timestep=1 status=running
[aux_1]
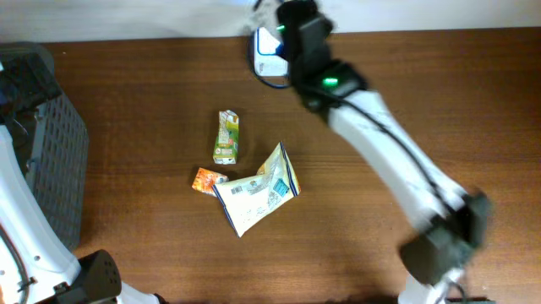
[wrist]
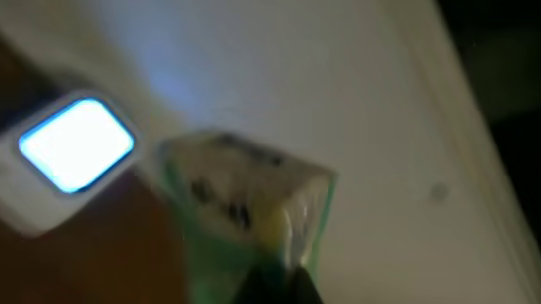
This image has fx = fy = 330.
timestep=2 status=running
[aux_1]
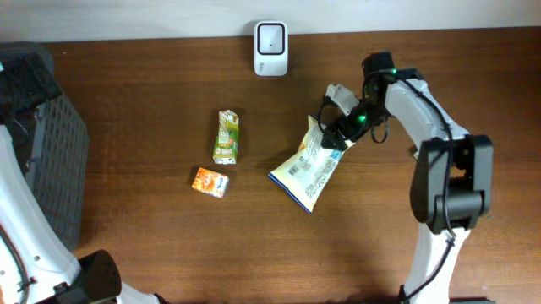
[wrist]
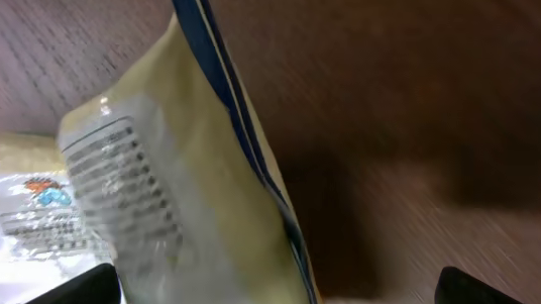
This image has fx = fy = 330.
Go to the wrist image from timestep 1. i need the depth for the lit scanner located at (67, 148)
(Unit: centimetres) 32.8 cm
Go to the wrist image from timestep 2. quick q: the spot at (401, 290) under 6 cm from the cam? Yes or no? no
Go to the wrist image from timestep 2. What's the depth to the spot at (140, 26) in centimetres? 16.1 cm
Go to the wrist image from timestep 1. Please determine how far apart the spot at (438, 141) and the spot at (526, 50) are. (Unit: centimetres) 9.7 cm
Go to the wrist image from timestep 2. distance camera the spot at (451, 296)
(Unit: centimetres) 8.5 cm
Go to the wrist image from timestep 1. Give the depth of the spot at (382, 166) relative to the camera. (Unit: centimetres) 34.1 cm
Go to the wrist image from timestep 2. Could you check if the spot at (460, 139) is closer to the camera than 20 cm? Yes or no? yes
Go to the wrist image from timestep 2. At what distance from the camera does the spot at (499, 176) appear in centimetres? 11.5 cm
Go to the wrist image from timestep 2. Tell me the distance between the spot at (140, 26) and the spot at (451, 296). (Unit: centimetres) 16.7 cm
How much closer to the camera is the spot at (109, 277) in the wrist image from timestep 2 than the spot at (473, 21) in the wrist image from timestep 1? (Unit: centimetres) 15.8 cm
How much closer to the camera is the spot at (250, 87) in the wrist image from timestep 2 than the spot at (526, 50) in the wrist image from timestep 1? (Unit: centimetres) 10.3 cm
